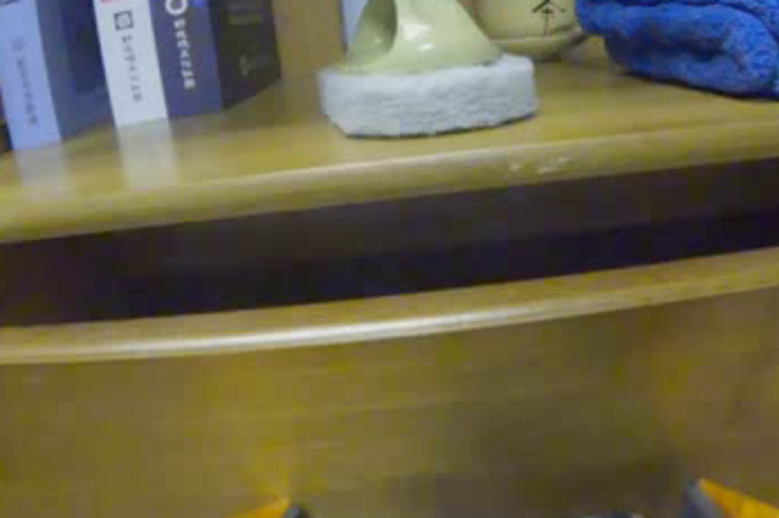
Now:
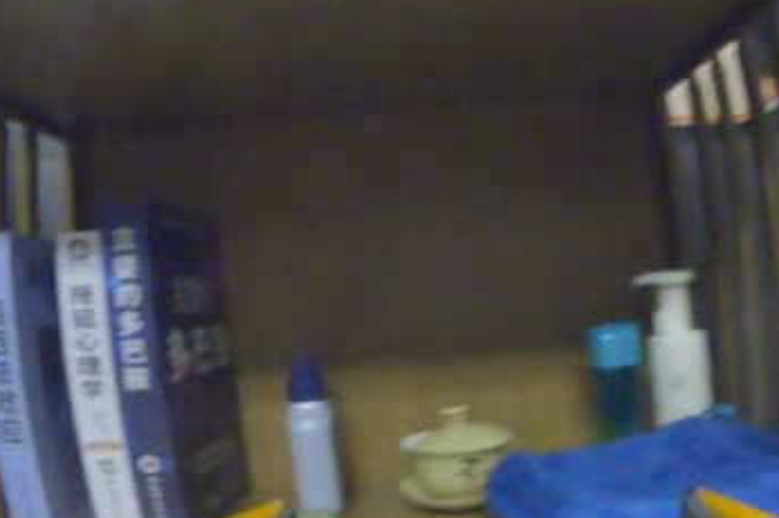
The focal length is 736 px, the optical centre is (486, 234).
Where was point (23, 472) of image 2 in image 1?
[22, 38]
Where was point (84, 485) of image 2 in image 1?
[95, 52]
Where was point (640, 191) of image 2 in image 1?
out of view
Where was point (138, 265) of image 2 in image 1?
out of view
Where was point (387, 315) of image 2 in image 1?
out of view
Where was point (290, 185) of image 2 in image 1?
out of view
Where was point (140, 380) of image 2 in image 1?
out of view
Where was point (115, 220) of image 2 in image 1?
out of view
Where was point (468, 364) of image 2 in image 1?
out of view
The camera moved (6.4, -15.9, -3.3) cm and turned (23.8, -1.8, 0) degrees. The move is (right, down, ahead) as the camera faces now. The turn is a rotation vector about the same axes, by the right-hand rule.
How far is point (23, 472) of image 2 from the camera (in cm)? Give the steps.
Match in image 1: (22, 38)
Lens distortion: too large to triangulate
Depth by eye ~ 40.0 cm
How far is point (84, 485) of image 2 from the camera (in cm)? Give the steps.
Match in image 1: (95, 52)
Lens distortion: too large to triangulate
Depth by eye ~ 44.6 cm
